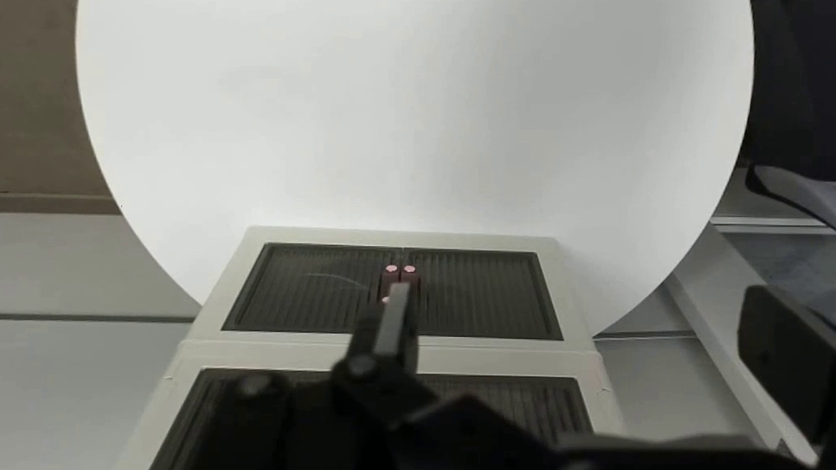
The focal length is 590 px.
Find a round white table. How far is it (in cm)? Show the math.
Pixel: (418, 110)
Edges: (91, 141), (739, 141)
Apparent size = 739 - 91 = 648 px
True size ≈ 90.7 cm
Depth = focal length × true size / apparent size = 590 × 90.7 / 648 = 82.6 cm
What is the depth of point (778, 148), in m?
1.09
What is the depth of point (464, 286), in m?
0.79
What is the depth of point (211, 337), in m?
0.67
